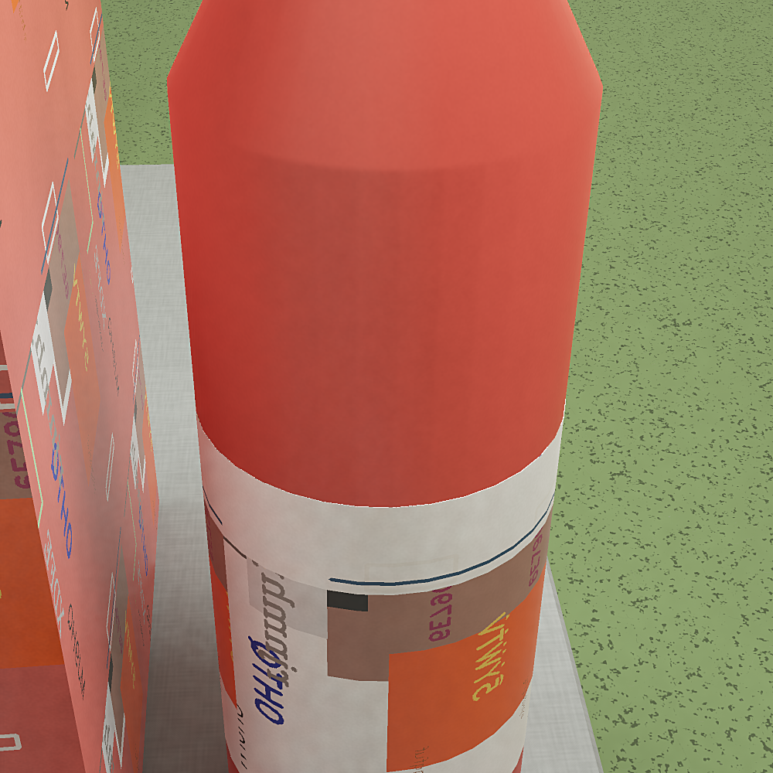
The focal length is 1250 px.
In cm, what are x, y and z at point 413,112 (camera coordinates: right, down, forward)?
(0.5, -4.8, 21.7)

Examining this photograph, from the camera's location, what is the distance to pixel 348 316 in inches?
9.30

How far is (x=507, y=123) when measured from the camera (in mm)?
223

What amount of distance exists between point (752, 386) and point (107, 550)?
1595mm

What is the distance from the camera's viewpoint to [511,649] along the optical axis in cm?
30.9

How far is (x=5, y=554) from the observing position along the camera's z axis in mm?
241

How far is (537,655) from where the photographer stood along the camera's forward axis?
17.18 inches

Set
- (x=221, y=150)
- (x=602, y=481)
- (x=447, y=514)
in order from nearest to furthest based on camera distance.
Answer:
1. (x=221, y=150)
2. (x=447, y=514)
3. (x=602, y=481)

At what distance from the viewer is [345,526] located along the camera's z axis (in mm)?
266

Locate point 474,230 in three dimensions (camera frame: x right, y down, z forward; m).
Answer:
(0.016, -0.029, 0.229)

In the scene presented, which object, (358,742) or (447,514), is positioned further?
(358,742)

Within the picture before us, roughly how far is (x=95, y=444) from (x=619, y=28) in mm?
2942

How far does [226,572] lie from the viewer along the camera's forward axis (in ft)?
0.98

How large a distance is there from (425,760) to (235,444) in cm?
10.1

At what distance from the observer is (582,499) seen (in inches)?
62.86

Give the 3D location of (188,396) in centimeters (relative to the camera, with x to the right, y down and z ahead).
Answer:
(-8.9, 0.5, 55.9)

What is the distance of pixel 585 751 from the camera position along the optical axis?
0.40 m

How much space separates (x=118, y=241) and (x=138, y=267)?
258 millimetres

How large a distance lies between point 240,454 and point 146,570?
0.594 feet

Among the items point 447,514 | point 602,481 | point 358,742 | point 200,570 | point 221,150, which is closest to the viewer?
point 221,150

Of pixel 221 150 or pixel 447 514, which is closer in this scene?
pixel 221 150

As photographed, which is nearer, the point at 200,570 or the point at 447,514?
the point at 447,514

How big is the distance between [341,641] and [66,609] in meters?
0.06
